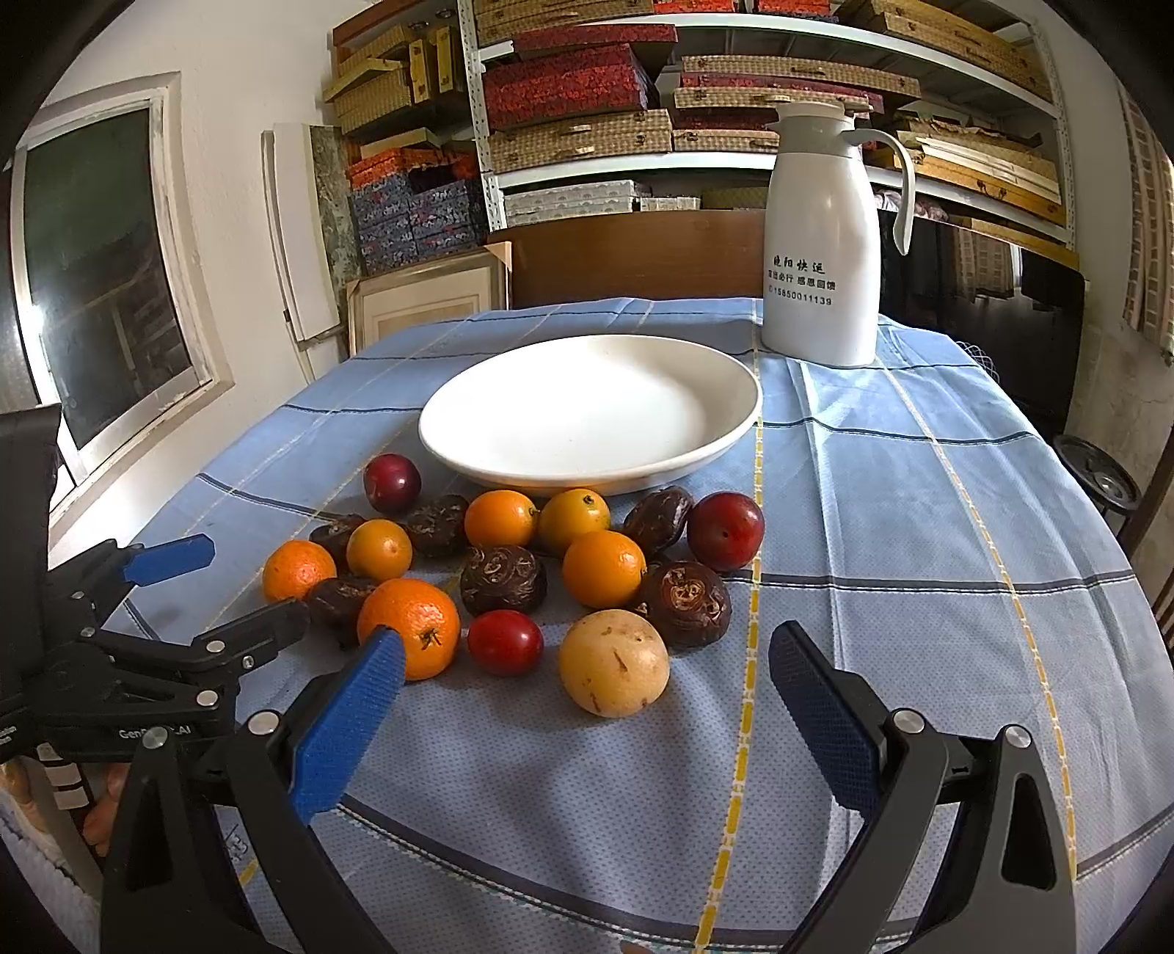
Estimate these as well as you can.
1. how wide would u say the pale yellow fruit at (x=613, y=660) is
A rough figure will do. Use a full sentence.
The pale yellow fruit at (x=613, y=660) has a width of 4 centimetres.
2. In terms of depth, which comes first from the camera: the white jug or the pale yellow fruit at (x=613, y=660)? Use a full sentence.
Looking at the white jug and the pale yellow fruit at (x=613, y=660), what sits nearer the lens is the pale yellow fruit.
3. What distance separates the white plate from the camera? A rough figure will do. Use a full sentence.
From where the picture was taken, the white plate is about 36 centimetres away.
